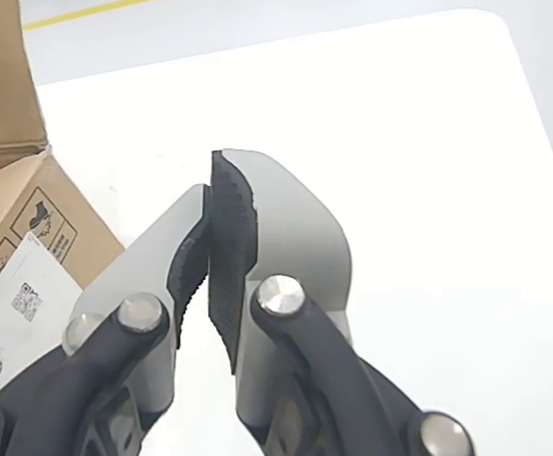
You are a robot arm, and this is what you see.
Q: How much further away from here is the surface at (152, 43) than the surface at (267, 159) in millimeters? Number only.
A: 1839
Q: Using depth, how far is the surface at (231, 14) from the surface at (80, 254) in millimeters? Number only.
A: 1874
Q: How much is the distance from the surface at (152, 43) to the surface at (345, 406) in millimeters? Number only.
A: 2126
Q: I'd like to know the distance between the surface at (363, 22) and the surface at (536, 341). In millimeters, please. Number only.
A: 1573
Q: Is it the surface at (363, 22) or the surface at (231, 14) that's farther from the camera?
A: surface at (231, 14)
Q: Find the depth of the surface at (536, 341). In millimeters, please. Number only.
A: 305
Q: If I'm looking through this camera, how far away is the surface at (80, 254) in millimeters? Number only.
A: 314
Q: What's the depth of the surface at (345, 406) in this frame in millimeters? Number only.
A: 73
